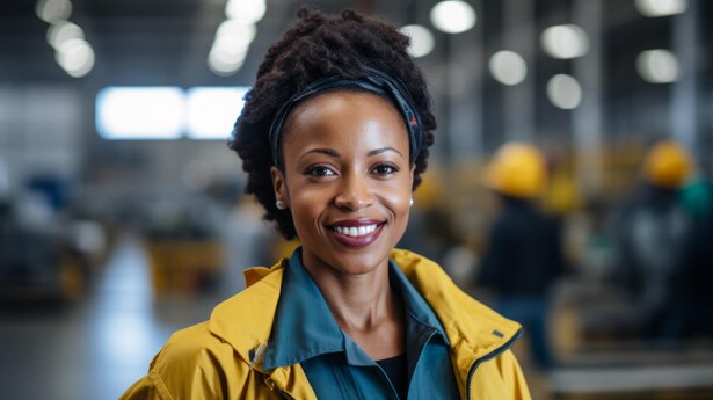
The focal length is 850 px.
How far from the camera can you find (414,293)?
70.3 inches

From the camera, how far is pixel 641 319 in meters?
6.67

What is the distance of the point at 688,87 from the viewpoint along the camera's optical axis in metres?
10.7

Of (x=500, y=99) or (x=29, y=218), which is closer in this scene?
(x=29, y=218)

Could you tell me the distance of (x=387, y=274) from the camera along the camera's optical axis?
182cm

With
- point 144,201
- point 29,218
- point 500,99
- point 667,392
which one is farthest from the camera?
point 144,201

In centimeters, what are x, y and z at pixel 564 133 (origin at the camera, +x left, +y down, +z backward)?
(-636, -203, -2603)

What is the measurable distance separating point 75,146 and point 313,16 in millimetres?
34744

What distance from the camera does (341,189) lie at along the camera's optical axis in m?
1.56

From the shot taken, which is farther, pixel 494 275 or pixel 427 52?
pixel 427 52

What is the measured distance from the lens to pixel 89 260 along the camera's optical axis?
611 inches

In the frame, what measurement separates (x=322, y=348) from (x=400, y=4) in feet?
62.5

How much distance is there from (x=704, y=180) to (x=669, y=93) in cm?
1544

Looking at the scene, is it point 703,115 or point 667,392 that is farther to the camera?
point 703,115

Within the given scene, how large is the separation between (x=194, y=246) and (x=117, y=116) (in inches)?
374

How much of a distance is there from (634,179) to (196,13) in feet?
40.9

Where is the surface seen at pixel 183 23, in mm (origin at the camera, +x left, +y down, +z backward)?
(4625, -4718, -22703)

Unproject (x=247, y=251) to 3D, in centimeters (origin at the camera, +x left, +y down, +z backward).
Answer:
(117, 55, -912)

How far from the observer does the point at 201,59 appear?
29.1m

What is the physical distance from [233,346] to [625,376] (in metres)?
4.47

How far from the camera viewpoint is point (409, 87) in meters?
1.72

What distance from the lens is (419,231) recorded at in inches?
303

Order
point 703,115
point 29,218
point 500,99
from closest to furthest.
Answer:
point 29,218 → point 703,115 → point 500,99
